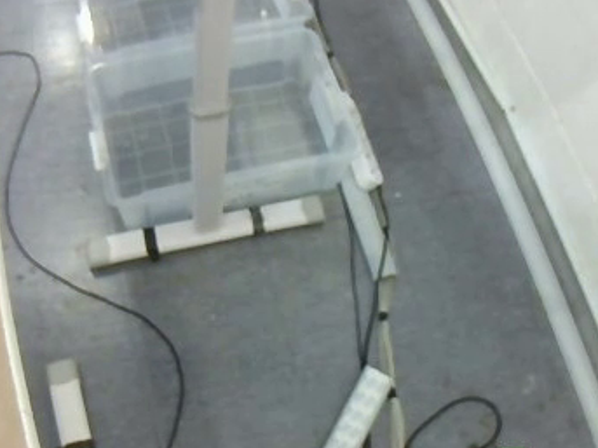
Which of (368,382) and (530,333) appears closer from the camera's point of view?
(368,382)

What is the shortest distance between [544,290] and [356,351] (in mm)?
472

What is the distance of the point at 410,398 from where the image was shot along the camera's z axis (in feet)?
4.043

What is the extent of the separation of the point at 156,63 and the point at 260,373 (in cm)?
70.0

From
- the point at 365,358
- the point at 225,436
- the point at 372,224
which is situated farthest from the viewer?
the point at 372,224

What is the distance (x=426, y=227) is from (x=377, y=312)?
243mm

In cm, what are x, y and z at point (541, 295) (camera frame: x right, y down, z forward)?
(55.3, 15.4, 137.5)

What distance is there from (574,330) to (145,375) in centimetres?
93.5

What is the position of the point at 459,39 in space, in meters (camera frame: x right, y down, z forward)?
(0.423, -0.509, 1.639)

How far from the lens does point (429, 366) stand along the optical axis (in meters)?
1.268

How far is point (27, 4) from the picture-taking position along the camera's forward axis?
5.234ft

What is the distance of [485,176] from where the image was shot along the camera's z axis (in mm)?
1500

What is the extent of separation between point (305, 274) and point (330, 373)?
217mm

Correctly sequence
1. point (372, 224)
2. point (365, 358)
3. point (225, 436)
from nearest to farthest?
point (225, 436) → point (365, 358) → point (372, 224)

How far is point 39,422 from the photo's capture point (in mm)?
1114

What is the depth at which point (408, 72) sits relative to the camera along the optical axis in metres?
1.626

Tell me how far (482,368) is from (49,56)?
1288 mm

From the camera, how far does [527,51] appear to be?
4.519 ft

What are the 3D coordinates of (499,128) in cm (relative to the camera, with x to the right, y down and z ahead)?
(49.3, -24.8, 152.2)

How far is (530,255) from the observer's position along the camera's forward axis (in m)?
1.410

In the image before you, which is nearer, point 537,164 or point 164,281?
point 164,281

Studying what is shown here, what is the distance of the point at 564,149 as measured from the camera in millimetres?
1324
